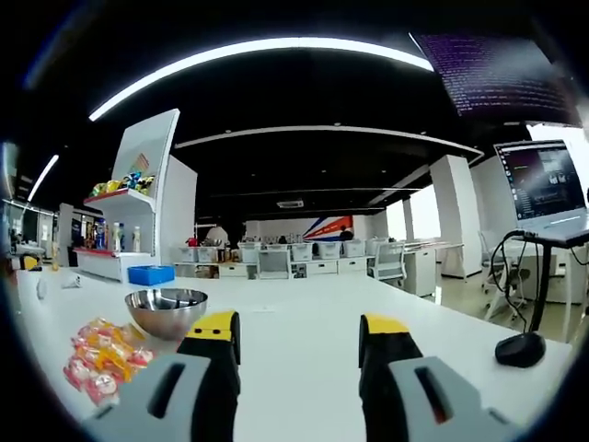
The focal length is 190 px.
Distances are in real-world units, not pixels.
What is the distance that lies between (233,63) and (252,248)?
2333mm

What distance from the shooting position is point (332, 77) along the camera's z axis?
190.5cm

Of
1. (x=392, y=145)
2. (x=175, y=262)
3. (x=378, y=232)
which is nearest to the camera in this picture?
(x=175, y=262)

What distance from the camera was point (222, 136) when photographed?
2.596 metres

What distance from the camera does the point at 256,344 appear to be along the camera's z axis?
0.319m

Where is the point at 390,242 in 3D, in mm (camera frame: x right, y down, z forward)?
(1187, 284, 2463)

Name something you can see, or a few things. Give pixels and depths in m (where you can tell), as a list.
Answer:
- marshmallows [103,361]
- mouse [521,348]
- bowl [167,310]: 0.243 m

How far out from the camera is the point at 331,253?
249.2 centimetres

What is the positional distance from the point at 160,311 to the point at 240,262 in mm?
2360

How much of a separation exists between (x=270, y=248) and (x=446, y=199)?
11.491 feet

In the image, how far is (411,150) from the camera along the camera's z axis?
3305 millimetres

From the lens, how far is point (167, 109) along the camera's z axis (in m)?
1.960

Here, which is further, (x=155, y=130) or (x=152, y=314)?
(x=155, y=130)

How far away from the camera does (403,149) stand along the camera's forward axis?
3323 millimetres

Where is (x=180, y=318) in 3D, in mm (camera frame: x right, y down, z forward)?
(-217, 170, 262)

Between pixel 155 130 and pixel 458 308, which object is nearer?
pixel 155 130

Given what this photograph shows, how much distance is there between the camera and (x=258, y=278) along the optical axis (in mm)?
2404

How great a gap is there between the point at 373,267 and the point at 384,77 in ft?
8.362
